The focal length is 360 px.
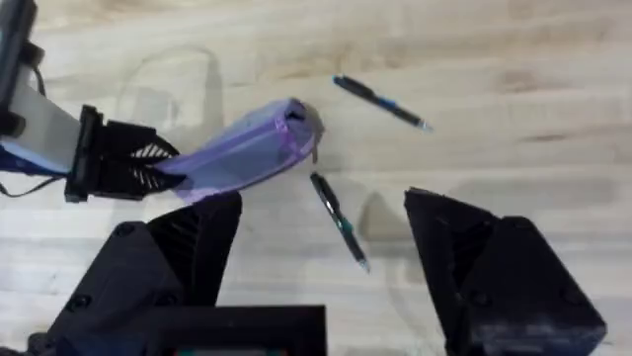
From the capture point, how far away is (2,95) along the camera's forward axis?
0.272 metres

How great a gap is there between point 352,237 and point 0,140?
0.359 meters

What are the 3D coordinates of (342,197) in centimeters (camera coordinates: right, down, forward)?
(2.8, 3.2, 47.3)

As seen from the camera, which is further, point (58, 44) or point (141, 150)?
point (58, 44)

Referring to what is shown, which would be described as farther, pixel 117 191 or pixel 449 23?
pixel 449 23

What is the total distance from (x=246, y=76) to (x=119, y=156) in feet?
0.675

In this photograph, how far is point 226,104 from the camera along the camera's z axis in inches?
20.93

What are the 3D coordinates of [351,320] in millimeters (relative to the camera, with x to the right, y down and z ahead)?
(39, 186, 455)

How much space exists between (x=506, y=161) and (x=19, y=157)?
519 millimetres

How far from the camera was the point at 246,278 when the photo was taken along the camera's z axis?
0.498m

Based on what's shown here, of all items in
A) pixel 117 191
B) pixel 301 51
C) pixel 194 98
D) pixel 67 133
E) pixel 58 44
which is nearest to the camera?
pixel 67 133

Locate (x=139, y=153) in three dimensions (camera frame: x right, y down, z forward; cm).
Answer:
(-22.4, -2.4, 44.7)

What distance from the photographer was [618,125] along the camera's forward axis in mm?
399

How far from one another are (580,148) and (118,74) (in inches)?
26.07

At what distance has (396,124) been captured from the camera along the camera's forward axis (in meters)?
0.463

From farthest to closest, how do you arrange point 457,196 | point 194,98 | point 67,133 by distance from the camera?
point 194,98 → point 457,196 → point 67,133

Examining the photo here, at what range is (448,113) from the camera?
0.448 metres

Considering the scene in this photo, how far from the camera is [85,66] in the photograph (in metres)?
0.611

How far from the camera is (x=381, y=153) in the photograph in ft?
1.524

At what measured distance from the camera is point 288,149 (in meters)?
0.444

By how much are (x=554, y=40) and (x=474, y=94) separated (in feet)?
0.353

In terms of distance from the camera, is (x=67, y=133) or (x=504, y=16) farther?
(x=504, y=16)

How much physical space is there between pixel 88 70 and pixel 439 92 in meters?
0.568
